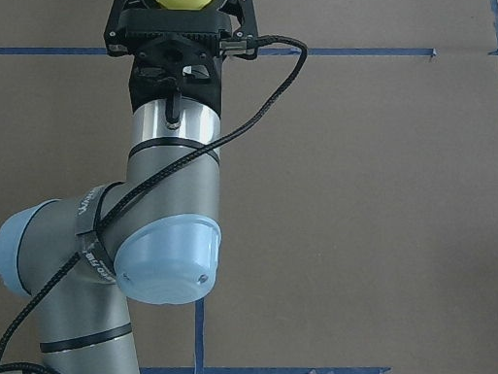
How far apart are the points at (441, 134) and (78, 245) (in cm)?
52.1
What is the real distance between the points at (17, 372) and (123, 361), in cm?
8.3
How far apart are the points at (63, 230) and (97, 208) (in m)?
0.03
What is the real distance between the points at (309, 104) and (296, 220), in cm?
15.2
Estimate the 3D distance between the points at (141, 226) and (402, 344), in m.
0.42
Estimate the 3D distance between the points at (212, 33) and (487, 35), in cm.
54.0
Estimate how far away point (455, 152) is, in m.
0.85
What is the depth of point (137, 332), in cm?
76.8
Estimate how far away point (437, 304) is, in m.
0.79
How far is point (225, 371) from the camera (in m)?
0.76
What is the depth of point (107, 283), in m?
0.55
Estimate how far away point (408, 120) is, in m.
0.86
